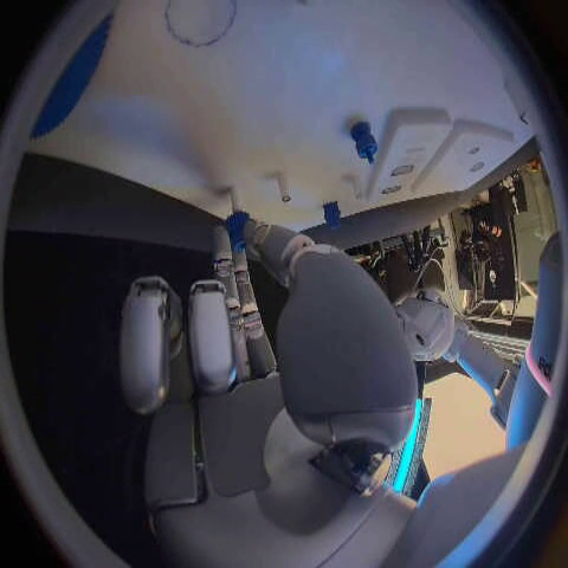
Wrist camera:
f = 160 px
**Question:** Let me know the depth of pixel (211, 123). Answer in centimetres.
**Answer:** 6.2 centimetres

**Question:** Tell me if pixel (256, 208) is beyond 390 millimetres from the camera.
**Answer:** no

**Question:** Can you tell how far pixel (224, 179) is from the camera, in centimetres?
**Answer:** 10.8 centimetres

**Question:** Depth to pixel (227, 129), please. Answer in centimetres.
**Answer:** 6.9 centimetres

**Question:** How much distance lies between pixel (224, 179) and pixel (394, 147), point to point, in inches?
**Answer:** 5.2 inches

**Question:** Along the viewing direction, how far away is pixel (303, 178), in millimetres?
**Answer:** 129 millimetres

